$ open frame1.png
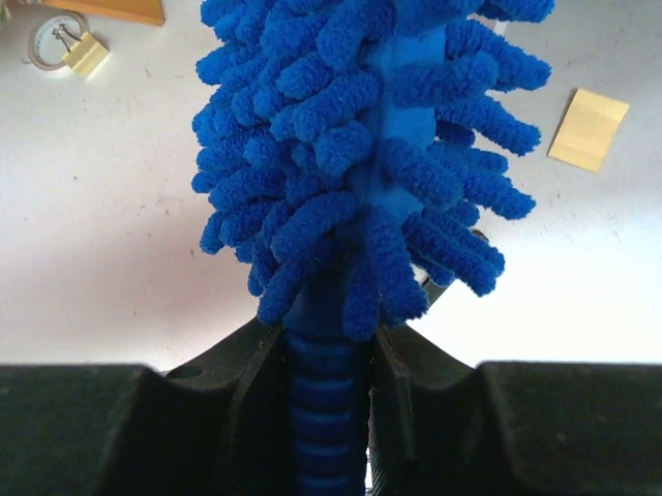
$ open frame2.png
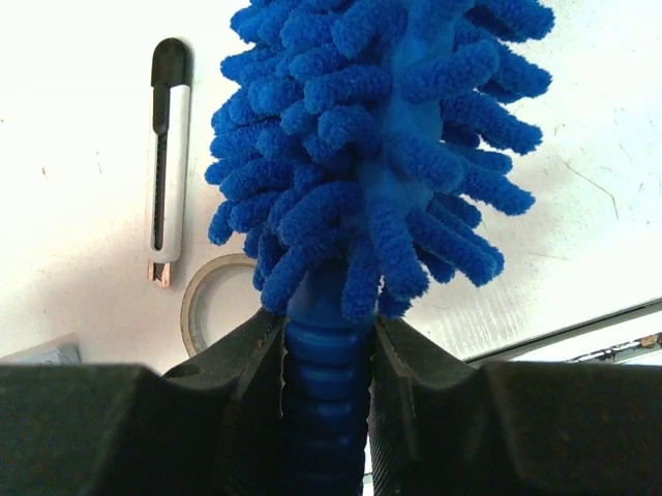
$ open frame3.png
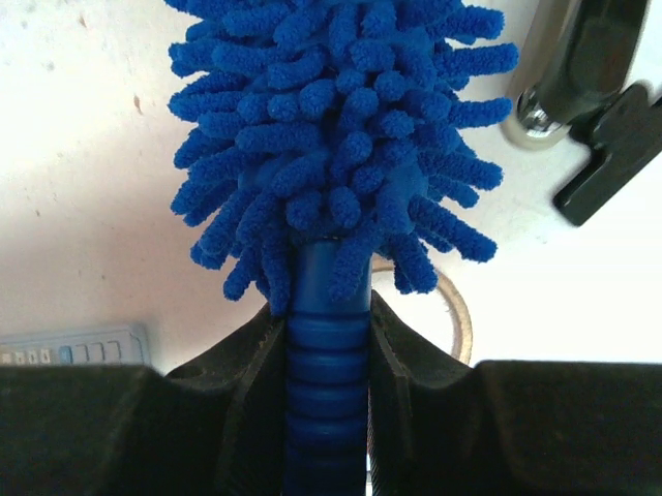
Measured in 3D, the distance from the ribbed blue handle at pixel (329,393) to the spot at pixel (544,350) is 17.6cm.
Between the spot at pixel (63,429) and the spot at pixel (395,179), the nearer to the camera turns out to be the spot at pixel (63,429).
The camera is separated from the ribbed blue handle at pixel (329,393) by 10.9cm.
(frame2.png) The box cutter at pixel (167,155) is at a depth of 26.7cm.
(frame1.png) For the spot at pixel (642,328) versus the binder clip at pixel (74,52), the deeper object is the binder clip at pixel (74,52).
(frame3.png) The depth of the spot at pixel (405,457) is 6.2cm.
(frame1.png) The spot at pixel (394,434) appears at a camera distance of 7.1cm.
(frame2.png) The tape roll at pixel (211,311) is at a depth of 27.5cm.
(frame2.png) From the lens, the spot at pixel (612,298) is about 20.3cm away.
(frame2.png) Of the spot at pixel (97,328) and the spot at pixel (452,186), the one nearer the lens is the spot at pixel (452,186).
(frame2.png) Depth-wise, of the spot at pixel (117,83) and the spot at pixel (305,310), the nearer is the spot at pixel (305,310).
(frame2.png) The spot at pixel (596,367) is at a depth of 3.4cm.
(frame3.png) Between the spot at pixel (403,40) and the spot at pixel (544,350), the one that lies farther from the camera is the spot at pixel (544,350).
